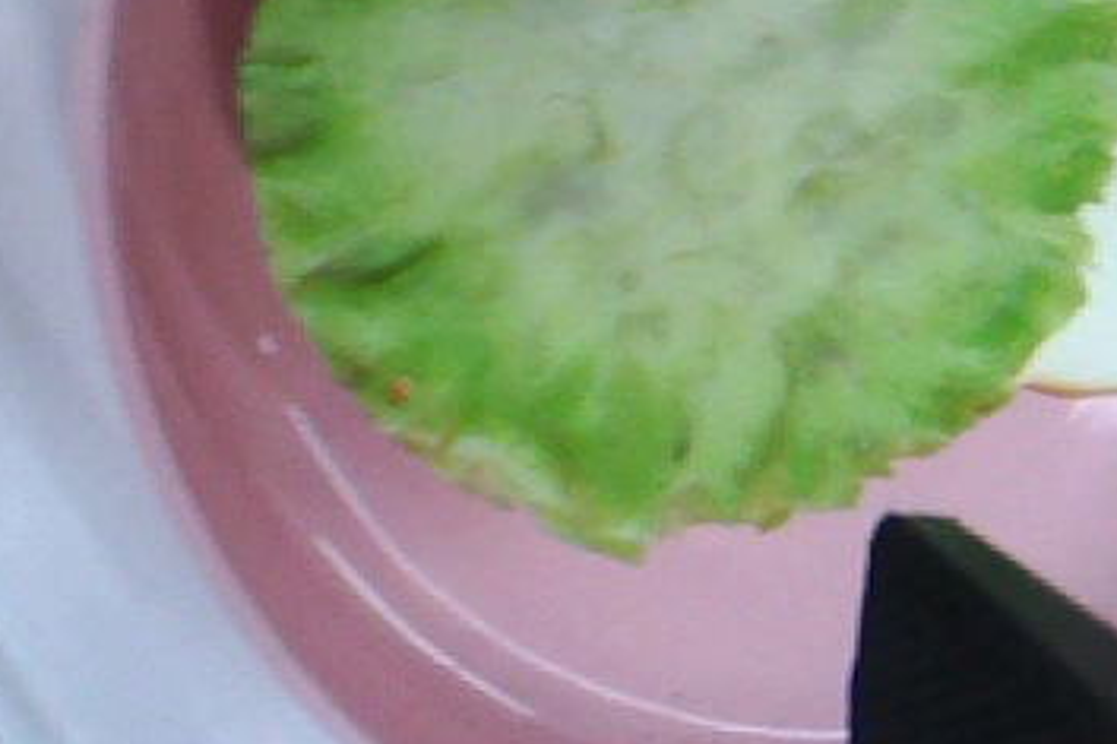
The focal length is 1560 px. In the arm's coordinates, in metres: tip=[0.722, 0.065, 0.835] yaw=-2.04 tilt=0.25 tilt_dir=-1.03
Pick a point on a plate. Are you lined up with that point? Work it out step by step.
Plate: pixel (631, 726)
Spot straight below the gripper: (270, 356)
Gap right in the picture ≈ 0.054 m
Gap up in the picture ≈ -0.058 m
Picture right, in the arm's axes = (cos(yaw), sin(yaw)) = (cos(-2.04), sin(-2.04)) = (-0.452, -0.892)
Picture up, in the arm's axes = (-sin(yaw), cos(yaw)) = (0.892, -0.452)
Move = gap right * picture right + gap up * picture up = 0.054 * (-0.452, -0.892) + (-0.058) * (0.892, -0.452) = (-0.076, -0.022) m
New position = tip + move = (0.722, 0.065) + (-0.076, -0.022) = (0.646, 0.043) m
Length of the move = sqrt((-0.076)^2 + (-0.022)^2) = 0.079 m
Lined up (within 0.02 m)? 0.079 >= 0.02, so no
